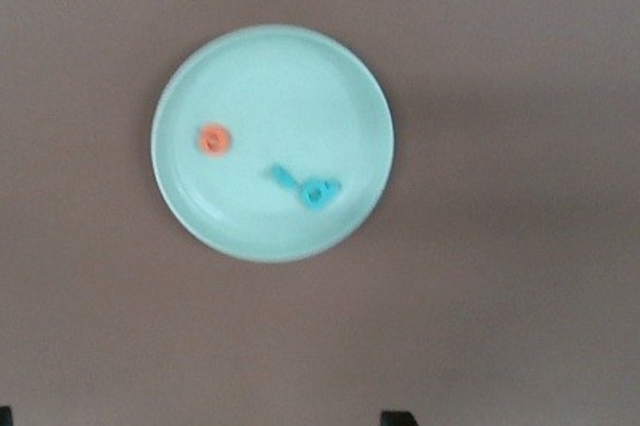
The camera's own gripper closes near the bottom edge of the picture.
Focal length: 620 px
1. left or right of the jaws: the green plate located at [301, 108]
For alignment with the green plate located at [301, 108], the direction of travel is right.
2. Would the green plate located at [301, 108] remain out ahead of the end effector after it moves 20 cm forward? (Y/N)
Y
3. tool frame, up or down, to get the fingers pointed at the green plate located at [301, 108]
In the gripper frame, pointing straight at the green plate located at [301, 108] requires the gripper to move up.
